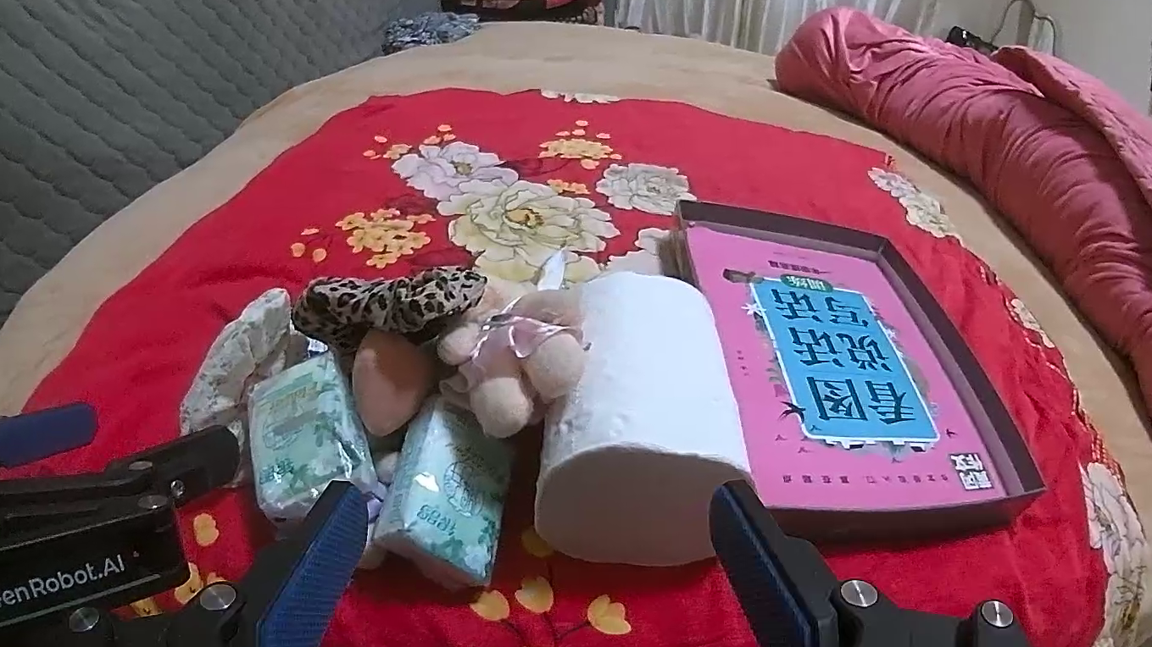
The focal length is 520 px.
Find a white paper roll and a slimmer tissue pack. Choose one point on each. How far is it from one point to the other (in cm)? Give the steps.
White paper roll: at (637, 418), depth ≈ 18.5 cm
Slimmer tissue pack: at (445, 494), depth ≈ 20.1 cm
Offset across the image ≈ 8.0 cm
Depth offset = 20.1 − 18.5 = 1.6 cm
Straight-line distance = √(offset across the image² + depth offset²) = √(8.0² + 1.6²) = 8.2 cm
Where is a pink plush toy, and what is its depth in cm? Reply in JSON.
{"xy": [505, 361], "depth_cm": 20.6}
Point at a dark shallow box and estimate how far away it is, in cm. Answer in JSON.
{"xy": [959, 351], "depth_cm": 30.6}
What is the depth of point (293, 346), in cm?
24.2
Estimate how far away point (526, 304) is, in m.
0.230
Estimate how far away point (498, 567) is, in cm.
21.5
